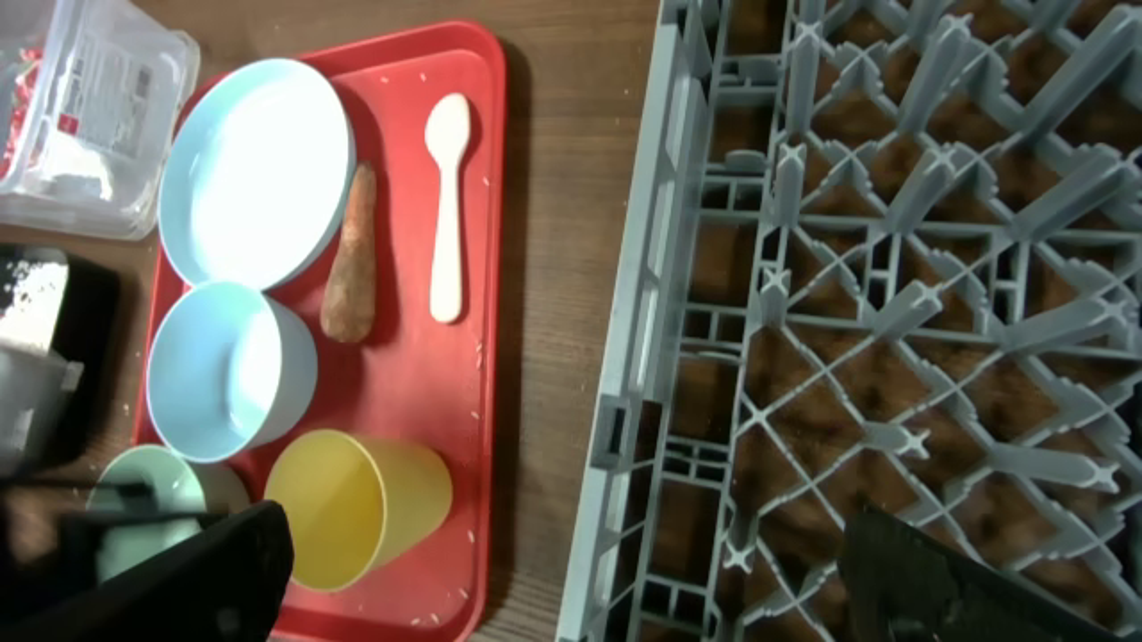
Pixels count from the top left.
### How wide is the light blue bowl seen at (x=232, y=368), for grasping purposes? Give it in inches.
4.6 in

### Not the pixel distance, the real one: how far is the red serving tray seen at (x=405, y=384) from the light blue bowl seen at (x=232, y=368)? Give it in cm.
15.0 cm

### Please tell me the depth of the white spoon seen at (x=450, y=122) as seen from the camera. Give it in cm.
39.1 cm

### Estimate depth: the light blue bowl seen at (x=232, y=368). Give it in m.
0.423 m

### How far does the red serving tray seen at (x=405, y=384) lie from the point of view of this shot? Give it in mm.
375 mm

